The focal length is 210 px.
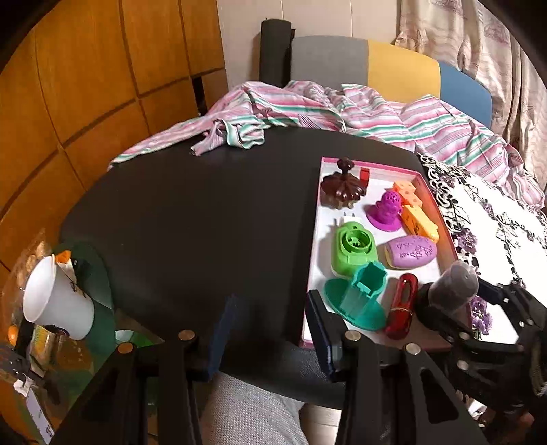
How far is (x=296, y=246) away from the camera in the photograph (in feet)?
0.856

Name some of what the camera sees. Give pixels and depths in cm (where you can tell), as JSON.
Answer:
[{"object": "white cup", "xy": [55, 297]}, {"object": "brown ornament", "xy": [343, 188], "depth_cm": 26.8}, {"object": "jar", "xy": [451, 287]}, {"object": "black table", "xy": [204, 219], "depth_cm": 30.7}, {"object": "pink-rimmed white tray", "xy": [372, 167], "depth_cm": 32.0}, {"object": "teal stand", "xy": [359, 301], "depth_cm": 15.8}]

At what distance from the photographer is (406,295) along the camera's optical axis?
0.564ft

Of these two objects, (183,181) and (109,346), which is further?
(183,181)

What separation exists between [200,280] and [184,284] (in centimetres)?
2.1

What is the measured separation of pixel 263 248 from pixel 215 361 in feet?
0.640

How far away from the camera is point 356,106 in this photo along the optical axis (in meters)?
0.639

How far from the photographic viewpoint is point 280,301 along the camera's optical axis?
0.708 feet

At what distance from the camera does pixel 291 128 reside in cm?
51.3

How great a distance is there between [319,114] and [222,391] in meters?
0.706

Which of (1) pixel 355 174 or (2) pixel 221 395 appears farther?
(1) pixel 355 174

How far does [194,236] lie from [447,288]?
1.023ft

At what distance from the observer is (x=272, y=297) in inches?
8.64

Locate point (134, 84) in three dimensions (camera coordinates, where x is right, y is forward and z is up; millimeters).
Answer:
(-533, 531, 613)

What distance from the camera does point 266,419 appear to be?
0.614 feet

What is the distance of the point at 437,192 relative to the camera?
1.034 ft

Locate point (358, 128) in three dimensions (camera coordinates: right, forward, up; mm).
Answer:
(295, 578, 365)

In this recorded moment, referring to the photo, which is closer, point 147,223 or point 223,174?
point 147,223
